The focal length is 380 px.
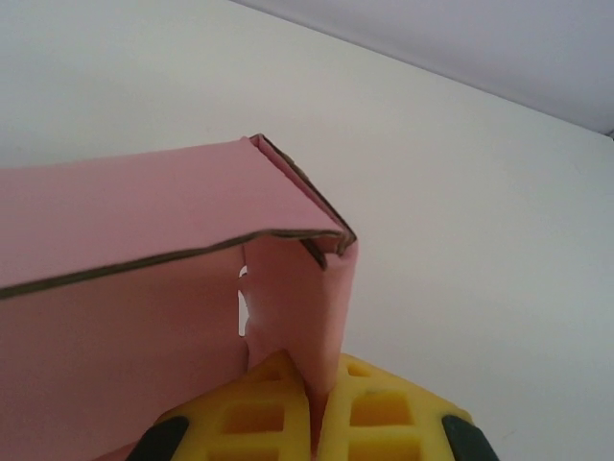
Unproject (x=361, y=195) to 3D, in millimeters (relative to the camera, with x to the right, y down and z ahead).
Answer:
(43, -28, 309)

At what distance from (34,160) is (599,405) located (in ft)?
1.421

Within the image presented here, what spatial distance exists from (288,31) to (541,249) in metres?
0.329

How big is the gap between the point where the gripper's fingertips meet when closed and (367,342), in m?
0.163

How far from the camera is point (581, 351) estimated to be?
11.85 inches

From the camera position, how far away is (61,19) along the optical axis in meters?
0.295

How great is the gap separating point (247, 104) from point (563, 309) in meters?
0.322

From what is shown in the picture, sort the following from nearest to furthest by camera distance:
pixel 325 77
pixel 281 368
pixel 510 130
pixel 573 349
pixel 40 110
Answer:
pixel 281 368, pixel 40 110, pixel 573 349, pixel 325 77, pixel 510 130

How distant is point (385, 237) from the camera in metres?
0.295

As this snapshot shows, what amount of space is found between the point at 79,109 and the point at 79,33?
81mm

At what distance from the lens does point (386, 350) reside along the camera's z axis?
9.81 inches

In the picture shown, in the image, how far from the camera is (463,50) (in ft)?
1.472

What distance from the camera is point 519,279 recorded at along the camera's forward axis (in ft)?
1.045

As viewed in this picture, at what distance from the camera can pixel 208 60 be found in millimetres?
327

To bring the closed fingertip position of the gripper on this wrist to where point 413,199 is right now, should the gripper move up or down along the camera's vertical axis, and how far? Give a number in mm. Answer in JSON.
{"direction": "up", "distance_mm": 62}

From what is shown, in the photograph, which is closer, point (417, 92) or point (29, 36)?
point (29, 36)

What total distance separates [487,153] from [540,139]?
103 millimetres

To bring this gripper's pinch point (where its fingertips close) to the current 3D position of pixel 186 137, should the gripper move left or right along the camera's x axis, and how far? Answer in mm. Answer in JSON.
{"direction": "left", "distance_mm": 92}

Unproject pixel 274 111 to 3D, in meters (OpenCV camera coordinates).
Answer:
(-0.029, -0.102, 0.323)

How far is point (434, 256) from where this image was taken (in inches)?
11.85

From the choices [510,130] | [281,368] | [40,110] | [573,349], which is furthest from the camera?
[510,130]

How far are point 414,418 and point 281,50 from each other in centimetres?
37.0

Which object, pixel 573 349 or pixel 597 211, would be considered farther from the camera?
pixel 597 211

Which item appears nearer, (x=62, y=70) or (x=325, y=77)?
(x=62, y=70)

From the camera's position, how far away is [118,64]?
292 mm

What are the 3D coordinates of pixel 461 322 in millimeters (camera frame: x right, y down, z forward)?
(115, 69, 279)

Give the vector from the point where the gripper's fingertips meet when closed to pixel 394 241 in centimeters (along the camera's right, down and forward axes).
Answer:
(6.7, -2.7, 20.2)
